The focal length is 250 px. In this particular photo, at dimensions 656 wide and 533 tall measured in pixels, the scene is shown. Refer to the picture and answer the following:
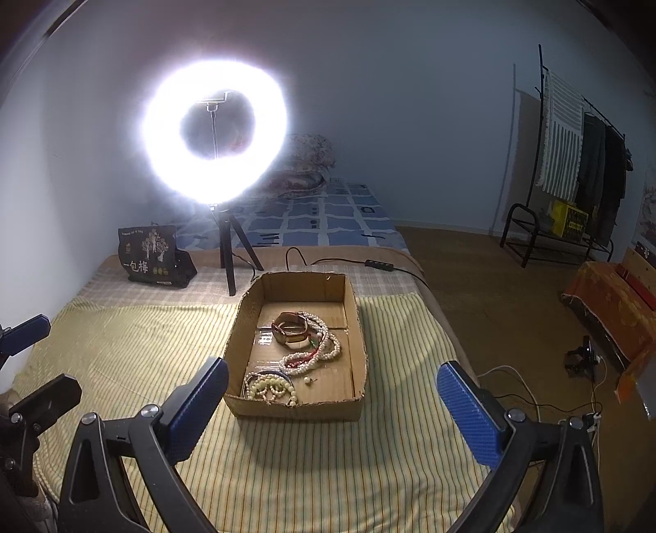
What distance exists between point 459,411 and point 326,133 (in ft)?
5.705

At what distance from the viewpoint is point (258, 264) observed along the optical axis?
59.5 centimetres

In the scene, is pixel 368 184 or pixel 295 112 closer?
pixel 295 112

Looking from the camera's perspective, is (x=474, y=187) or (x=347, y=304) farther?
(x=474, y=187)

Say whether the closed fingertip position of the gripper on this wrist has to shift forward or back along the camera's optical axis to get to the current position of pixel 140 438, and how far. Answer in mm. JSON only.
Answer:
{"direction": "back", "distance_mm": 79}

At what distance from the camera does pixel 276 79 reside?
1218mm

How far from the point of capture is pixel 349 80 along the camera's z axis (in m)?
1.246

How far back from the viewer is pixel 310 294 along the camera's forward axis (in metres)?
0.479

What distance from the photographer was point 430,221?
71.62 inches

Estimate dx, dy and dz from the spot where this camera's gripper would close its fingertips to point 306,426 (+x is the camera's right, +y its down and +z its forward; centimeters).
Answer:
(-3.0, 13.9, 15.0)

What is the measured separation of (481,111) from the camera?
127.7 centimetres

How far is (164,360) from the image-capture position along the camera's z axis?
0.346m

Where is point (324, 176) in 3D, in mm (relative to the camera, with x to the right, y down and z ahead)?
(-28, -535, 1161)

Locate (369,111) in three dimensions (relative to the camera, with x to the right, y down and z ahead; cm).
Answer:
(26.1, -115.4, 137.2)

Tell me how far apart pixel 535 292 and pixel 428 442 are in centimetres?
140.1

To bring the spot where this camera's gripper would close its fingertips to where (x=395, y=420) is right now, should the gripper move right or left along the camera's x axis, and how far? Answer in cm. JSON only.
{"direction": "right", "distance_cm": 8.4}

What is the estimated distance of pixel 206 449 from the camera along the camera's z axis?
23.6 cm

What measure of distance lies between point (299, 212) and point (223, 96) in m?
0.699

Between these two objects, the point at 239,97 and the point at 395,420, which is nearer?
the point at 395,420

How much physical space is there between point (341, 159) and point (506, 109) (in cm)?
142.5

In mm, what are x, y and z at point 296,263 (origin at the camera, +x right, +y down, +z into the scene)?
(-84, -53, 622)

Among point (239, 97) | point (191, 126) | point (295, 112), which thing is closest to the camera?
point (239, 97)

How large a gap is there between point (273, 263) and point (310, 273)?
0.193 meters

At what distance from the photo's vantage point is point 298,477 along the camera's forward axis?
8.72 inches

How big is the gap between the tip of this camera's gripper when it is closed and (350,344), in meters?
0.263

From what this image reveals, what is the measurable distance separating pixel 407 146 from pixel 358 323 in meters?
1.618

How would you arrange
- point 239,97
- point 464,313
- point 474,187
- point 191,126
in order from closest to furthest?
point 239,97 < point 191,126 < point 464,313 < point 474,187
